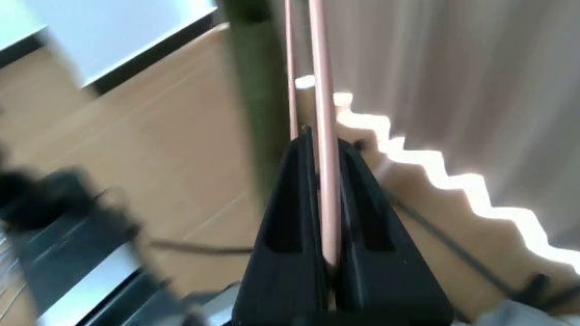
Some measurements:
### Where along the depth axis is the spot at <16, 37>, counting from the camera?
About 2.10 m.

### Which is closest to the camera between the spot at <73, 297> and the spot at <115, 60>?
The spot at <73, 297>, by the look of it.

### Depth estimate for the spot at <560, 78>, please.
That's 0.69 m.

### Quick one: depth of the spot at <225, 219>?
1.28 m, roughly.

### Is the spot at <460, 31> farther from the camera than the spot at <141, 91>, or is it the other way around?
The spot at <141, 91> is deeper.

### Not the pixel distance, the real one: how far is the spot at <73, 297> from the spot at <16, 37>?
Estimated: 2.38 m.

